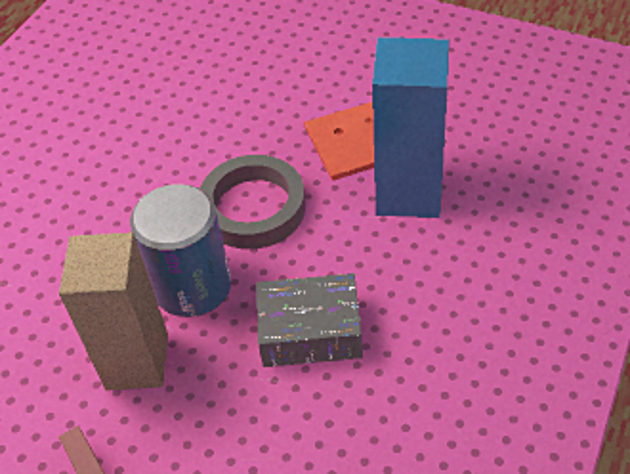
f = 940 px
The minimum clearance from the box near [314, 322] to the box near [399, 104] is 4.0 inches.
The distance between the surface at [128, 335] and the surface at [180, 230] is 3.9 inches.
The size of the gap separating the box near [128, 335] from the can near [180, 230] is 0.7 inches.
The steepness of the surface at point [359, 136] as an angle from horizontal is 0 degrees.
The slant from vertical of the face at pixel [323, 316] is 90 degrees.
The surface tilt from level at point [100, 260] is 0 degrees.
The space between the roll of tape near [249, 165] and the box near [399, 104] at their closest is 2.8 inches.
